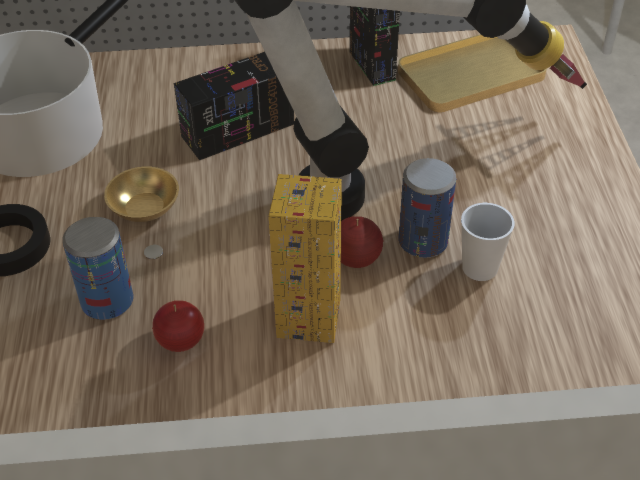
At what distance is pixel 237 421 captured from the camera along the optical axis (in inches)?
22.15

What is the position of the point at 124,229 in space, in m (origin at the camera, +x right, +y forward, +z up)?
(-0.264, 1.312, 0.014)

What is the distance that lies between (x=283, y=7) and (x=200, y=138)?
1.221 ft

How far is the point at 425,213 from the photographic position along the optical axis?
47.54 inches

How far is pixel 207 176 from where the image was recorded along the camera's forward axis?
138.4 cm

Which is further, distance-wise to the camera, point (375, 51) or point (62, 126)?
point (375, 51)

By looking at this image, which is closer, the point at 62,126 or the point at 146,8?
the point at 62,126

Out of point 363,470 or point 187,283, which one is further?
point 187,283

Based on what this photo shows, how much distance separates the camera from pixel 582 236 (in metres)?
1.296

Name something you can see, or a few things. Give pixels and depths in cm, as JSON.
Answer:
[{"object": "box", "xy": [231, 106], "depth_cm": 137.2}, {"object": "tray", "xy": [466, 72], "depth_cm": 154.3}]

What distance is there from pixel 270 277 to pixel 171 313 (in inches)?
6.39

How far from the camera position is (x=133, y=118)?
1475 millimetres

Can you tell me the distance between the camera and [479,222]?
123.4 cm

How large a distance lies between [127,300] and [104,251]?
0.101 metres

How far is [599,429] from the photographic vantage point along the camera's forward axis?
57.3 cm

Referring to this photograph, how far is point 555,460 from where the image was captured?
595mm

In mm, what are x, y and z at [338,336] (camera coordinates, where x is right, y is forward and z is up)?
(23, 1182, -118)

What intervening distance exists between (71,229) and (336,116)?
0.351 m
